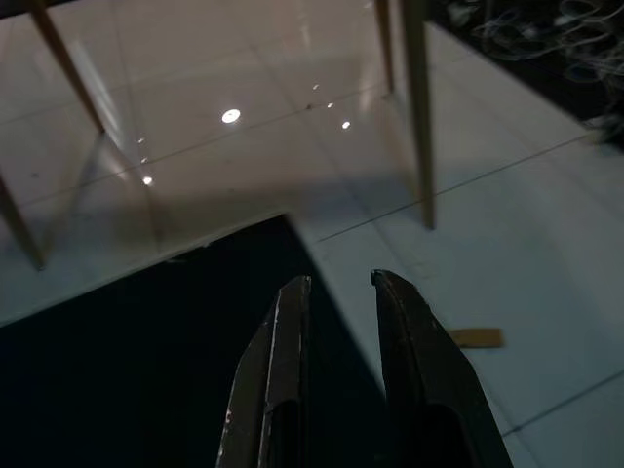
closer to viewer the spot at pixel <503, 307> vs the spot at pixel <379, 239>:
the spot at pixel <503, 307>
the spot at pixel <17, 231> camera distance:
37.0 in
measured depth of the spot at pixel <338, 234>:
40.9 in
the spot at pixel <419, 226> distance to camera:
40.7 in
